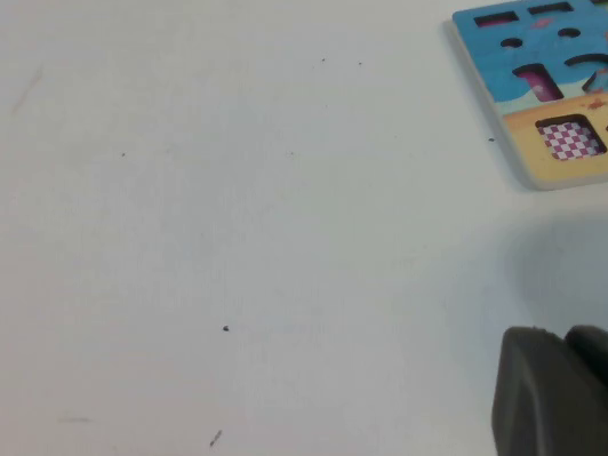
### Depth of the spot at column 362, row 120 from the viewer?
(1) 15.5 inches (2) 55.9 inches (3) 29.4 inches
(1) 15.5 inches

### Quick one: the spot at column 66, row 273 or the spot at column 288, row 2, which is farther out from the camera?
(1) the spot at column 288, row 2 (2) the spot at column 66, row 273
(1) the spot at column 288, row 2

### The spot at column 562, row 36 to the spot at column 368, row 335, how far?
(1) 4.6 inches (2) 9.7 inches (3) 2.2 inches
(2) 9.7 inches

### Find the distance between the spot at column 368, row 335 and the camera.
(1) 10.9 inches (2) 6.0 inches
(1) 10.9 inches

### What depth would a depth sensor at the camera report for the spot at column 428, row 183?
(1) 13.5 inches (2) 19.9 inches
(1) 13.5 inches

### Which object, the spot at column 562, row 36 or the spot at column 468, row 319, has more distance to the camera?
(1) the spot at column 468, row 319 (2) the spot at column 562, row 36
(2) the spot at column 562, row 36

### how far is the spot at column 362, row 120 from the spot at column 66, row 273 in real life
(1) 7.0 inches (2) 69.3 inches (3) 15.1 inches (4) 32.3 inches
(1) 7.0 inches

